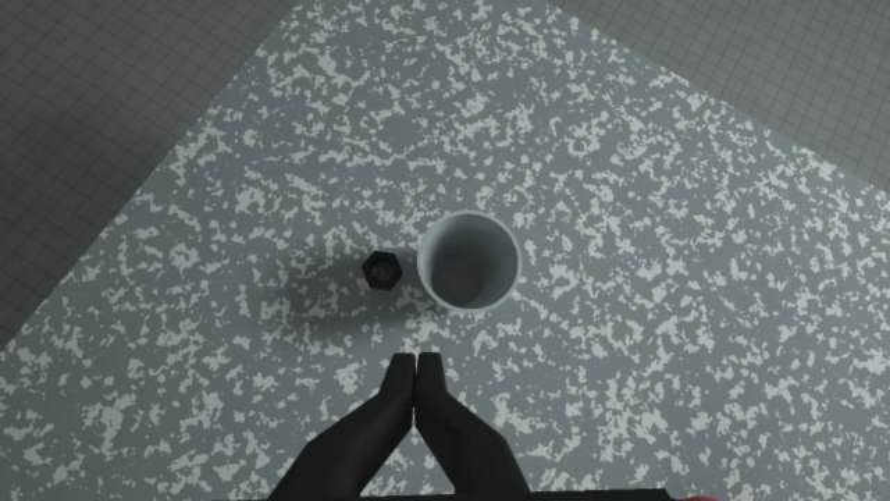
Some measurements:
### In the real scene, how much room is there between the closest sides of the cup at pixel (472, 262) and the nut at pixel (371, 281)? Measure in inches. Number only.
0.8

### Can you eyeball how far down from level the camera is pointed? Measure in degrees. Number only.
76

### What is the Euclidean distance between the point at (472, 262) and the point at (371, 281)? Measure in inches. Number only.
3.7

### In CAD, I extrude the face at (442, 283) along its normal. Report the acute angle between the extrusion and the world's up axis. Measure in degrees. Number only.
0

